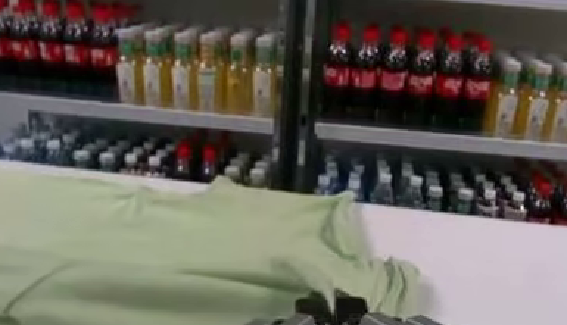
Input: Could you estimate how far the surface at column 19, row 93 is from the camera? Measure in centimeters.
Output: About 134.9 cm.
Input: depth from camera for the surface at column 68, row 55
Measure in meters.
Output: The depth is 1.327 m.
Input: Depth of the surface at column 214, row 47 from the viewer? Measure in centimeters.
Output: Looks like 128.2 cm.
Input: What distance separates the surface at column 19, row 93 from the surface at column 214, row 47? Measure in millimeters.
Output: Close to 540 mm.
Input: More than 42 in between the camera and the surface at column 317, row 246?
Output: no
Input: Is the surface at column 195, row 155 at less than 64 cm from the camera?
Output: no
